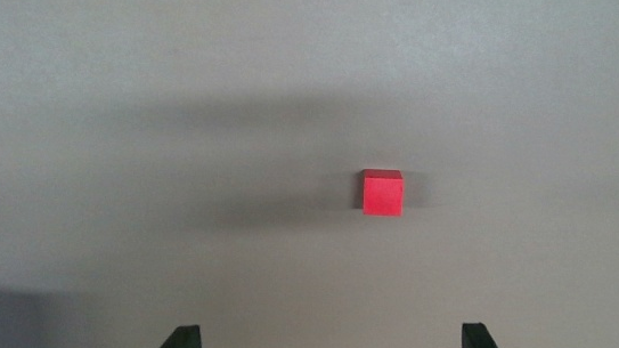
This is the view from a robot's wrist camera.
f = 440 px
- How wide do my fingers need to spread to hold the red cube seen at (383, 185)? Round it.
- About 3cm across.
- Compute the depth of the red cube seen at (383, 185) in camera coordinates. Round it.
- The red cube seen at (383, 185) sits about 40cm away.
